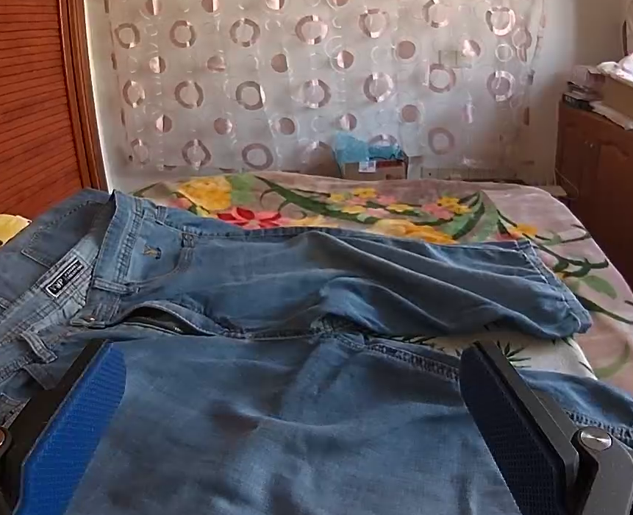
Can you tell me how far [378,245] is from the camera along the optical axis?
0.477 m

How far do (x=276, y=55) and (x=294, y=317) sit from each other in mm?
1933

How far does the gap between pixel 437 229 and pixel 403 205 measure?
20.2cm

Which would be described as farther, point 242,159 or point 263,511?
point 242,159

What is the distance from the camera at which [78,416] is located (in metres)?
0.088

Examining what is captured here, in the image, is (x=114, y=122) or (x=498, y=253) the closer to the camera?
(x=498, y=253)

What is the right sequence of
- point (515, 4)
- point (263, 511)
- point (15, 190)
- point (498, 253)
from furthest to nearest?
point (515, 4)
point (15, 190)
point (498, 253)
point (263, 511)

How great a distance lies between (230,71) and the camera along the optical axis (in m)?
2.050

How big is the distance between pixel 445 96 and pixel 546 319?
190.6 cm

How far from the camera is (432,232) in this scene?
1.214 meters

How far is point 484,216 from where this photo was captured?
4.244 ft

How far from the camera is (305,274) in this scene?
0.426 m

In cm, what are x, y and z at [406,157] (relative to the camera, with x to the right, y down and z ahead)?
(42.3, -46.4, 207.7)

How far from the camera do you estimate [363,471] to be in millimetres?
225

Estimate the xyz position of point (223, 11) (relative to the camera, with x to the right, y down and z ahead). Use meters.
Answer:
(-0.432, -1.169, 1.924)

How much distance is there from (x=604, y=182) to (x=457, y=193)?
30.24 inches

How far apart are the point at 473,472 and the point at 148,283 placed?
350 millimetres

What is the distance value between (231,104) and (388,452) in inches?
83.14

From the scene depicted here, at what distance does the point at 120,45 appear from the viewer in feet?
6.580

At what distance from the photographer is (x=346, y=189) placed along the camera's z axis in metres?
1.535

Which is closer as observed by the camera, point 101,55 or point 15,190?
point 15,190

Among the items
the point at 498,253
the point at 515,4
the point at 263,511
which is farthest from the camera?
the point at 515,4

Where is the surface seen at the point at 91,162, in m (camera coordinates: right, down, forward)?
(-0.764, -0.315, 1.401)
